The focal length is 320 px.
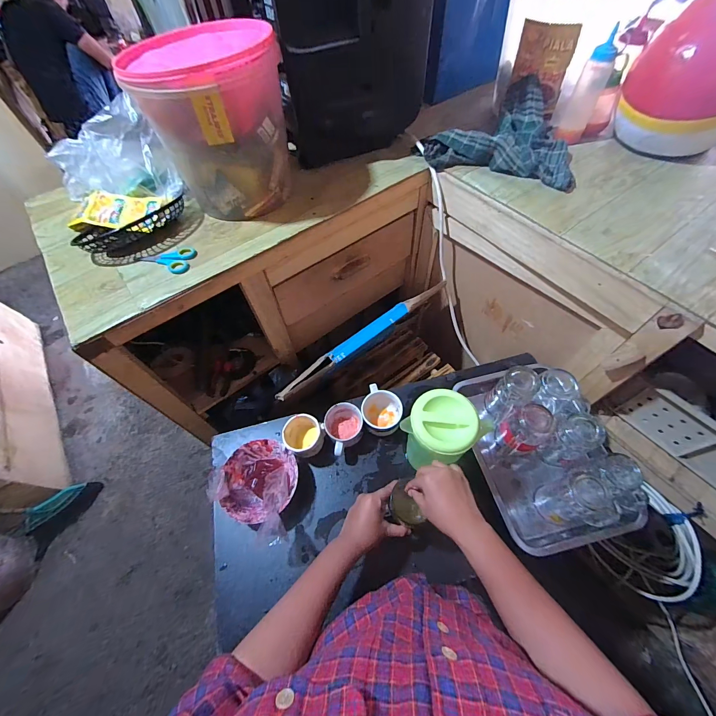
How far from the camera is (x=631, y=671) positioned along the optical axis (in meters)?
1.086

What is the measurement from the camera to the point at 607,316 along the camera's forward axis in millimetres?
590

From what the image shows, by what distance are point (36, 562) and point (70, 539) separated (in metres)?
0.132

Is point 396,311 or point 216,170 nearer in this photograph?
point 216,170

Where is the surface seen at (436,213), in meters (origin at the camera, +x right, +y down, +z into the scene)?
(0.192, -0.353, 0.789)

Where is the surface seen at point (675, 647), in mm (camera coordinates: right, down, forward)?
(962, 875, 978)

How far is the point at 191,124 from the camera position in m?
0.525

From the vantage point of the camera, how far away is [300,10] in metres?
0.546

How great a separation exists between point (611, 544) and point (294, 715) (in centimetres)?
107.8

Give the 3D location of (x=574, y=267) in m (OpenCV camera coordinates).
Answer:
(0.396, -0.165, 0.591)

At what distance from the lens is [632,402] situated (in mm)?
713

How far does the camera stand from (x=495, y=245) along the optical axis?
2.358 ft

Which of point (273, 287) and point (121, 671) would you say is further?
point (121, 671)

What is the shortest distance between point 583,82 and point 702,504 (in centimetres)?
92.9

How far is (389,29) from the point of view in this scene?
59.1 centimetres

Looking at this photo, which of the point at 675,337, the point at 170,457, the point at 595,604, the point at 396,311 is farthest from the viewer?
the point at 170,457

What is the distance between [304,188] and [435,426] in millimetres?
585

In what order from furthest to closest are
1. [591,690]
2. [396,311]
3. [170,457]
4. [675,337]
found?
1. [170,457]
2. [396,311]
3. [675,337]
4. [591,690]

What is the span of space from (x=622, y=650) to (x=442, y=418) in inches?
51.86

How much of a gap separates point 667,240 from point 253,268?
0.755 metres

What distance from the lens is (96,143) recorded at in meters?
0.609

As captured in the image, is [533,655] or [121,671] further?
[121,671]

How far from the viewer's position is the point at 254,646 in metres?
0.389
